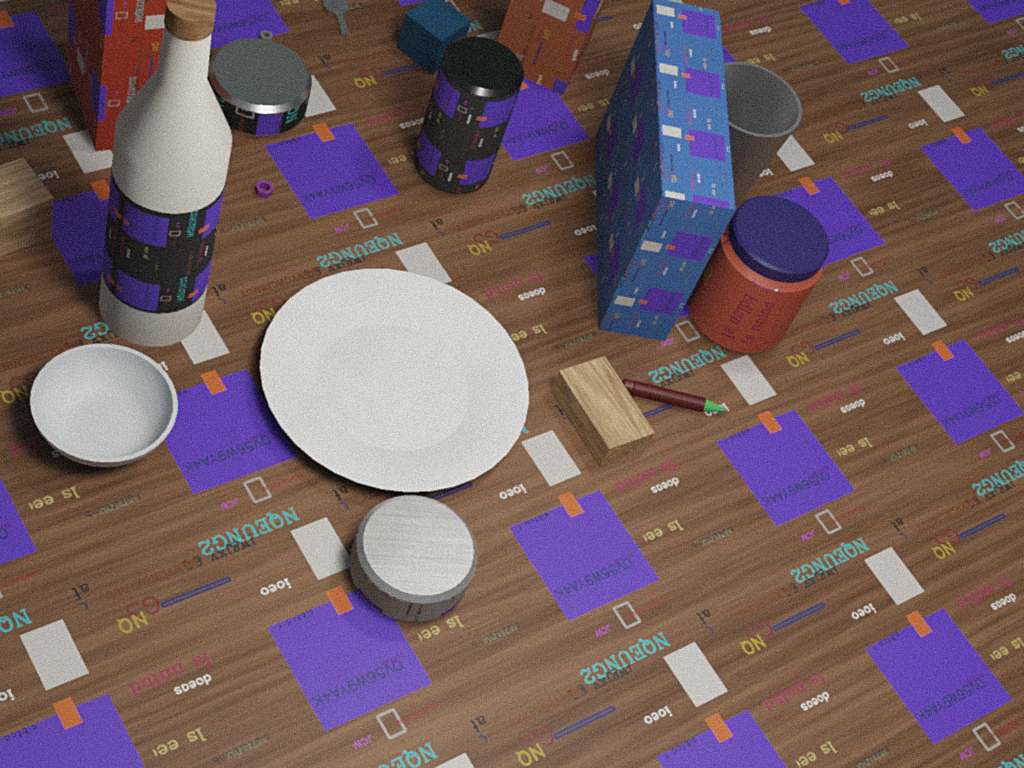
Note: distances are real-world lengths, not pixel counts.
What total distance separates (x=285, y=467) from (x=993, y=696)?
1.789ft

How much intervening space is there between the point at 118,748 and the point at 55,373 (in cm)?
27.5

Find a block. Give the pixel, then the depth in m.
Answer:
(431, 32), 1.456 m

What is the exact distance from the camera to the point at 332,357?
50.27 inches

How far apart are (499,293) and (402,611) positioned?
0.314 meters

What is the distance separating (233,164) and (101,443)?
29.3 cm

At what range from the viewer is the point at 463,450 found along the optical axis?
1.249 m

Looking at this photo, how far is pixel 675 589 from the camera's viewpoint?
123.8cm

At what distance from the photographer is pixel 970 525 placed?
1.342 meters

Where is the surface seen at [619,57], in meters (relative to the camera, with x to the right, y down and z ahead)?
(0.099, -0.300, 1.561)

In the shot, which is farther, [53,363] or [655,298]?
[655,298]

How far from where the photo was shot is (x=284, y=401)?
1230mm

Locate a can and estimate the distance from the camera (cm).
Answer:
[260,86], 137.8 cm

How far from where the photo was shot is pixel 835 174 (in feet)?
5.059

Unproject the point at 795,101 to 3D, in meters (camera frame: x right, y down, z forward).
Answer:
(0.237, -0.236, 1.420)

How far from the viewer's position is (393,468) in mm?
1223

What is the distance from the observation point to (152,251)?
1.160 meters

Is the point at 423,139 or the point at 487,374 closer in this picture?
the point at 487,374

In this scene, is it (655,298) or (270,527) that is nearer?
(270,527)
